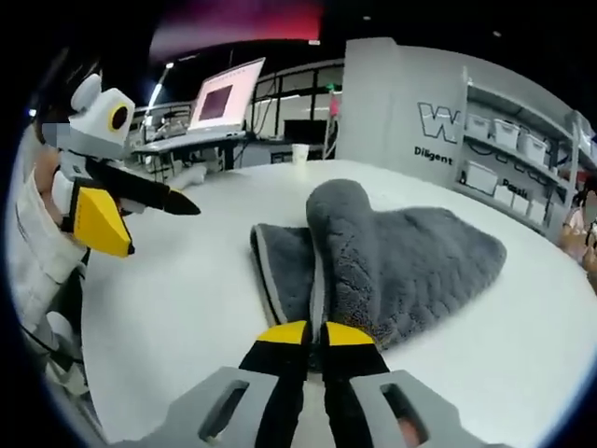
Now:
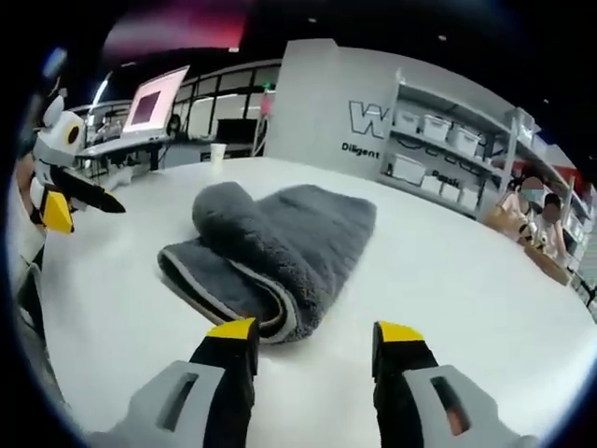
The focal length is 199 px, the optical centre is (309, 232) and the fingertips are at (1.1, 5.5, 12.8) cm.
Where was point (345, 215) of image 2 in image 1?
[467, 250]
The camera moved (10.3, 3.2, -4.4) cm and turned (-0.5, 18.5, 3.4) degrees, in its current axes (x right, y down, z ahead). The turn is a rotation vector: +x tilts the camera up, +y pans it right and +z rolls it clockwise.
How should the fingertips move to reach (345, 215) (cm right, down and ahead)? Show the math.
In image 1: (467, 250)
Lens distortion: too large to triangulate
Depth by eye ≈ 33.4 cm
Right of the camera ≈ 6.1 cm
Down from the camera ≈ -3.0 cm
From the fingertips = (right, down, depth) - fingertips = (6.1, -3.0, 33.4) - (1.1, 5.5, 12.8) = (5.0, -8.5, 20.6) cm
Would closing now pinch that exact spot? no
